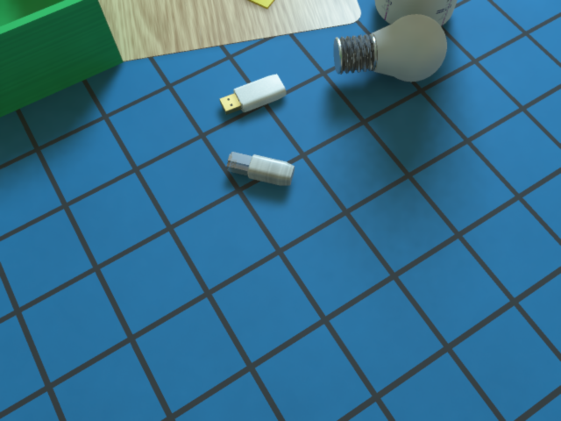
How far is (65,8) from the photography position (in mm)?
334

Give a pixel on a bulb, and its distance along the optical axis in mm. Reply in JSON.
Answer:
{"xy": [394, 49], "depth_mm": 353}

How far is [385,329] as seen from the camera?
1.011 feet

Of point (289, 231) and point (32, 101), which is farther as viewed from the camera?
point (32, 101)

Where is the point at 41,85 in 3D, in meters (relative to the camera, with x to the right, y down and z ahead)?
(-0.169, -0.088, 0.372)

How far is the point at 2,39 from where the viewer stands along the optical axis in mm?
327

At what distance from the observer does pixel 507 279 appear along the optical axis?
1.052 feet

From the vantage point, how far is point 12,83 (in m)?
0.358

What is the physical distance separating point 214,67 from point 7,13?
0.569ft

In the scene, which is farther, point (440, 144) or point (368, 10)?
point (368, 10)

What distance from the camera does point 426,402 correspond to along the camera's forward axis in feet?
0.954

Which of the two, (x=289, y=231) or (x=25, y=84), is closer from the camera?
(x=289, y=231)

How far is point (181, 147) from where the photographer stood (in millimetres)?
363

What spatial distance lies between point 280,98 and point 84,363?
0.216m

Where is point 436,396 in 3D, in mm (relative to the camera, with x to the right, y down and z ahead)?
(86, 104, 292)

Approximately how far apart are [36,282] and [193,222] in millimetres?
102

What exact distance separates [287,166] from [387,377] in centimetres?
14.3

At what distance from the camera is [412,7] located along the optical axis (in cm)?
37.9
